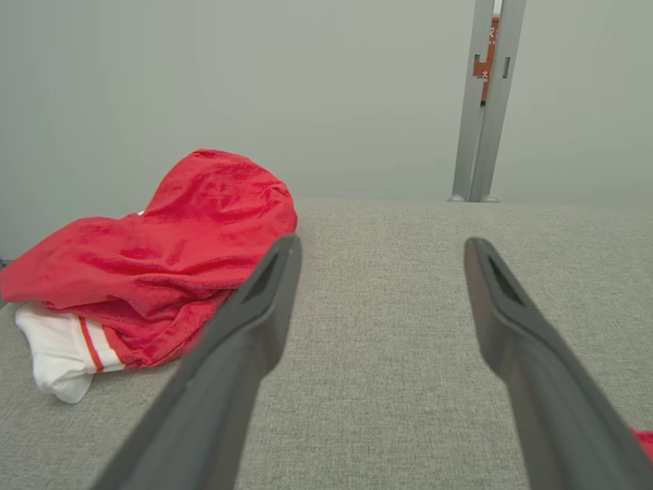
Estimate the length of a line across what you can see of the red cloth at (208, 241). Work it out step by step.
True span ≈ 17.5 cm
Edge pixels: (80, 315), (289, 195)
Span in pixels = √((289 - 80)² + (315 - 195)²) = 241 px
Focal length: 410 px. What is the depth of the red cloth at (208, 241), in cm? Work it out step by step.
Distance from the camera = focal length × true span / span in pixels = 410 × 17.5 / 241 = 29.8 cm
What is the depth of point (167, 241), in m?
0.316
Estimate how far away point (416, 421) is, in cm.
22.7
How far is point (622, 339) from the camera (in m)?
0.279
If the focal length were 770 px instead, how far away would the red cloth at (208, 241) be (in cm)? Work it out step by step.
Distance from the camera = focal length × true span / span in pixels = 770 × 17.5 / 241 = 55.9 cm
